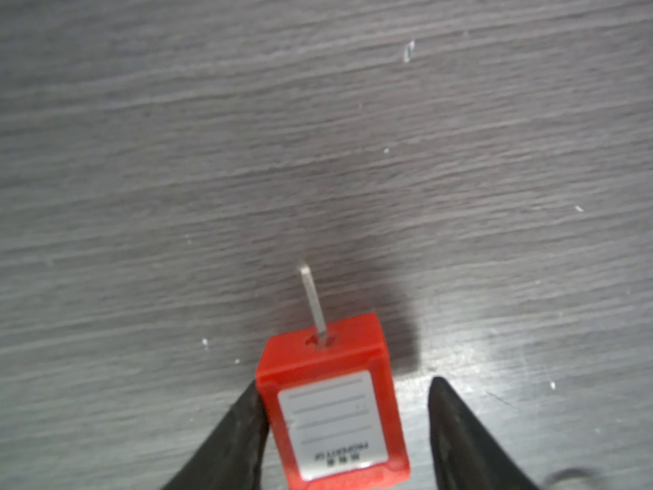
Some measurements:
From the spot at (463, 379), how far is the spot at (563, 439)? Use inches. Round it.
2
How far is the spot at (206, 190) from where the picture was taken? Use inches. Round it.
4
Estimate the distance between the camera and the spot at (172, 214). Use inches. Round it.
4
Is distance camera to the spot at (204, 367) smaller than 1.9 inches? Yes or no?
no
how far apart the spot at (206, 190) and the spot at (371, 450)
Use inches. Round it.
4
